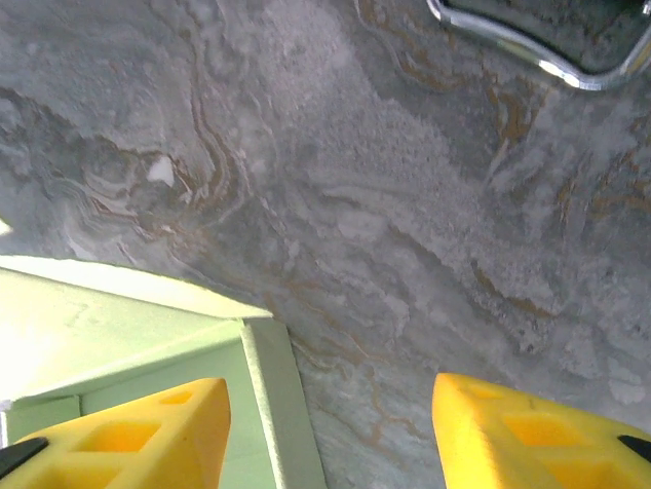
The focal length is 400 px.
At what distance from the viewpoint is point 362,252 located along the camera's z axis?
19.6 centimetres

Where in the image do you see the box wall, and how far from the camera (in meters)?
(270,408), 0.164 meters

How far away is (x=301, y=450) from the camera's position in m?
0.176

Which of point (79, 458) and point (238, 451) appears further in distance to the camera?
point (238, 451)

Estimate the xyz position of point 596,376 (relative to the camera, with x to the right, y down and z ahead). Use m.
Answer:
(0.106, 0.052, 0.156)

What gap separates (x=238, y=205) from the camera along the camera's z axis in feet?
0.737

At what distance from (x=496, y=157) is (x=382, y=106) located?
0.202ft

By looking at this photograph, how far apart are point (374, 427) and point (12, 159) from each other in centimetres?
32.1

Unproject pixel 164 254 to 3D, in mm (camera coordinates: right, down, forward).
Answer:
(-96, 6, 238)

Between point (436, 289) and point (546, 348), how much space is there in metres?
0.050

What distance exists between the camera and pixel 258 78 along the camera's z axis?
0.761 feet

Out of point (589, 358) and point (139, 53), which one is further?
point (139, 53)

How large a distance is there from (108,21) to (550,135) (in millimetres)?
300

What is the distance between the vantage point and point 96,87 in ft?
0.919

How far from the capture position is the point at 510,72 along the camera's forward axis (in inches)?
7.21

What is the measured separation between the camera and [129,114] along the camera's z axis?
26.4cm

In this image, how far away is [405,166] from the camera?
0.638 ft

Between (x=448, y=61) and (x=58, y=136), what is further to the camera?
(x=58, y=136)
